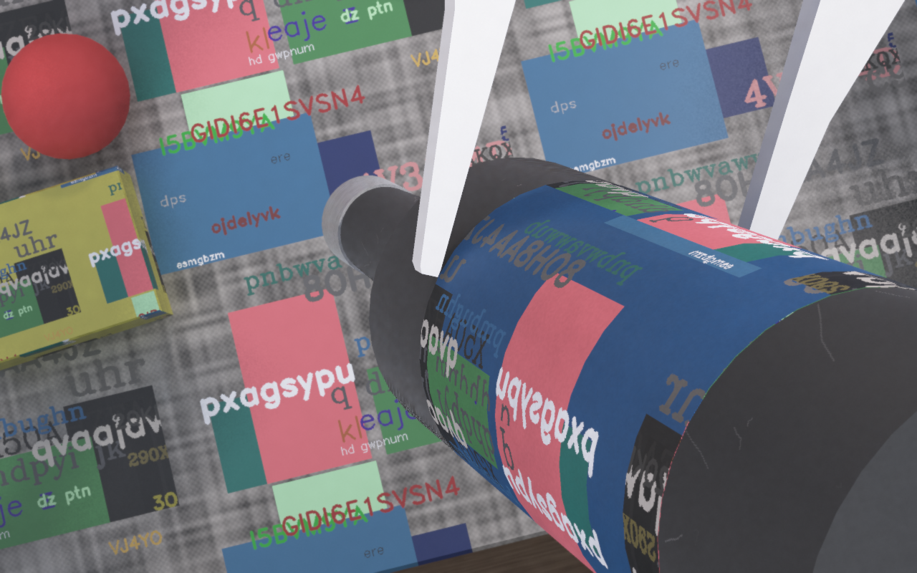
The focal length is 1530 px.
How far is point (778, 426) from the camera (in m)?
0.228
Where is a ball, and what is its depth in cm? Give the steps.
Position in the image: (65, 96)
Edges: (65, 34), (65, 158)
Size in the image = 158 - 34 = 124 px
True size ~ 5.5 cm
Depth = focal length * true size / size in the image = 1530 * 5.5 / 124 = 67.9 cm
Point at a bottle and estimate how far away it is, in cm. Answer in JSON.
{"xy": [649, 372], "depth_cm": 26.1}
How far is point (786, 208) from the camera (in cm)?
37.4
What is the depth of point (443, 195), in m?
0.339
